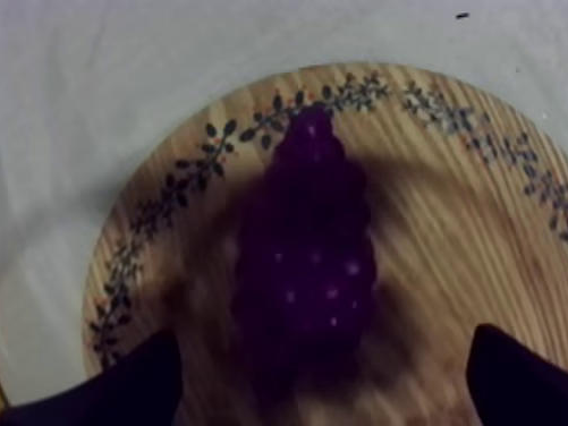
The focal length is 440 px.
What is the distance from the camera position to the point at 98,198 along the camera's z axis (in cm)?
25.3

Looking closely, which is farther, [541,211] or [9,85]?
[9,85]

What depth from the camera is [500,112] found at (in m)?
0.21

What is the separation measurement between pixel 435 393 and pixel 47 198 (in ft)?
0.87

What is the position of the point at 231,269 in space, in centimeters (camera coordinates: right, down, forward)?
(-2.8, 3.0, 23.4)

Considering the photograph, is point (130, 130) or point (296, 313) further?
point (130, 130)

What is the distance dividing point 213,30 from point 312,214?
0.12 meters

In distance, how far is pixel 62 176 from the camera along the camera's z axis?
256mm

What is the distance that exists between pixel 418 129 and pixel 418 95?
18mm

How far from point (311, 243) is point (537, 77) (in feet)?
0.54

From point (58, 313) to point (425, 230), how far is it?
0.23 meters

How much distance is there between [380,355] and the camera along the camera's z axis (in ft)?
0.74

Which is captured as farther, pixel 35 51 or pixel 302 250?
pixel 35 51

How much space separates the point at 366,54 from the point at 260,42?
0.201 ft

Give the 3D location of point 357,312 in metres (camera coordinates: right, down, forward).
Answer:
(0.037, 0.051, 0.218)

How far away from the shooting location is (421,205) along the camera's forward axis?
0.22 metres

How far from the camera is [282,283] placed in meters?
0.22

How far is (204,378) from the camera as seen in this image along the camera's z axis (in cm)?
23.9

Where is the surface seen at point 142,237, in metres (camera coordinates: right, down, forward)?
(-0.079, 0.013, 0.236)

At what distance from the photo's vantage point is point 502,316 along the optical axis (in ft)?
0.70

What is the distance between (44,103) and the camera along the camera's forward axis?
25.8 centimetres
